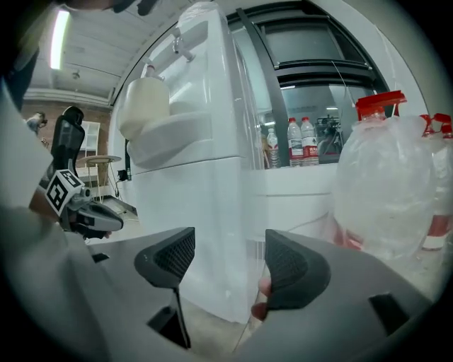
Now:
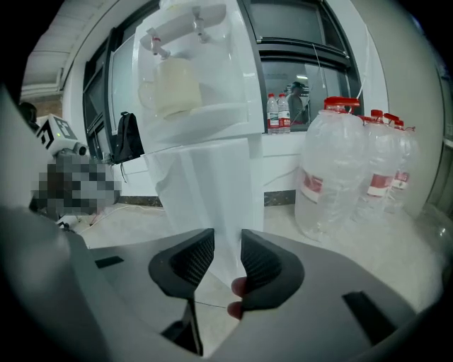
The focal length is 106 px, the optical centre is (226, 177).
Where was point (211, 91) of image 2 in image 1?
[186, 108]
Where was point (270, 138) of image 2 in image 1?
[292, 172]
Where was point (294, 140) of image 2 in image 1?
[325, 174]
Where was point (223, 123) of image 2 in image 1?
[179, 143]
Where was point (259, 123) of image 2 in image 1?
[230, 138]
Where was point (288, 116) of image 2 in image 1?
[314, 143]
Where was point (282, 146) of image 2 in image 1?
[307, 182]
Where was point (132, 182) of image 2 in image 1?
hidden
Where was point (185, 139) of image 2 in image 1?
[152, 164]
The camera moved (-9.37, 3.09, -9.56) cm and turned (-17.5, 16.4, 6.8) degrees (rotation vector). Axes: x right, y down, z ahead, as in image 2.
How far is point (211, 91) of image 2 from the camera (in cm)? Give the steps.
Same point in image 1: (186, 108)
Lens distortion: too large to triangulate
Estimated depth ≈ 19.0 cm
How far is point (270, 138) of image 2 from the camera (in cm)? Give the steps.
Same point in image 1: (292, 172)
Lens distortion: too large to triangulate
Estimated depth ≈ 46.0 cm
